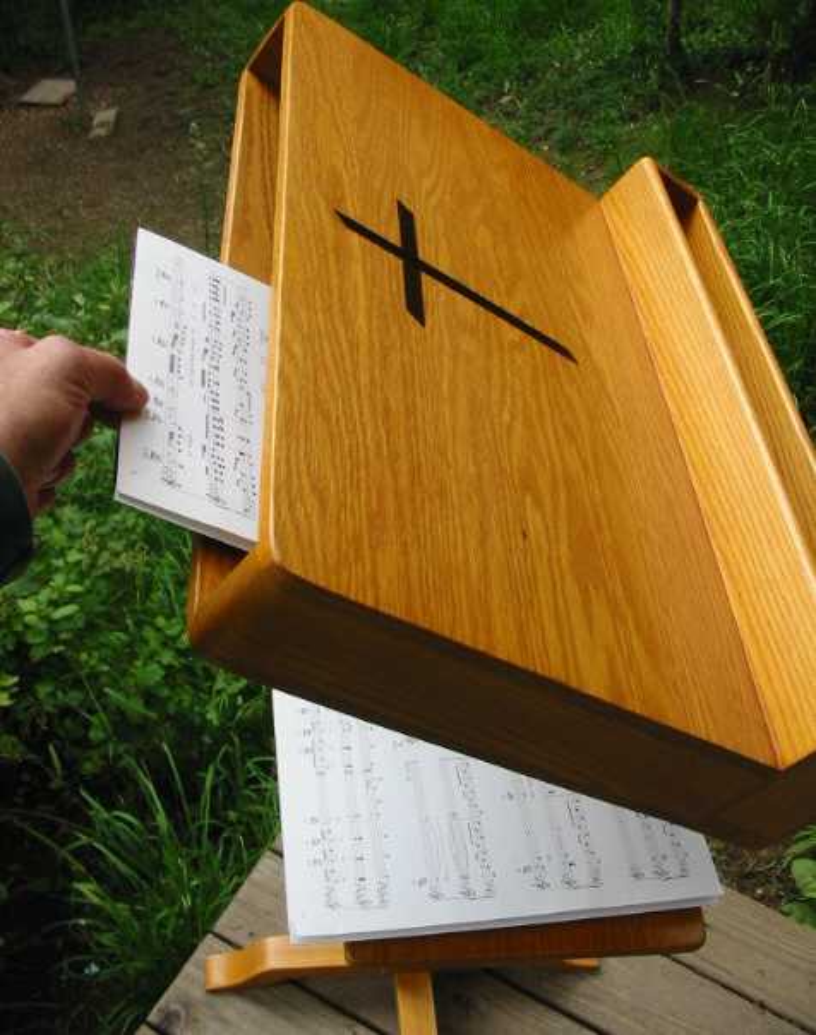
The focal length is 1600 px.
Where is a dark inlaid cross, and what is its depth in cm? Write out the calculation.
Position in the image: (439, 276)
Edges: (335, 209), (575, 362)
Size in the image = √((575 − 335)² + (362 − 209)²) = 285 px
Physical size ≈ 15.8 cm
Distance = focal length × physical size / size in the image = 1600 × 15.8 / 285 = 88.7 cm
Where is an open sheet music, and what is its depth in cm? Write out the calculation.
Position in the image: (456, 838)
Edges: (282, 807), (720, 890)
Size in the image = √((720 − 282)² + (890 − 807)²) = 446 px
Physical size ≈ 28.0 cm
Distance = focal length × physical size / size in the image = 1600 × 28.0 / 446 = 100.4 cm
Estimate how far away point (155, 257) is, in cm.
85.6
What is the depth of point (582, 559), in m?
0.807
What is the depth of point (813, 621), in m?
0.810
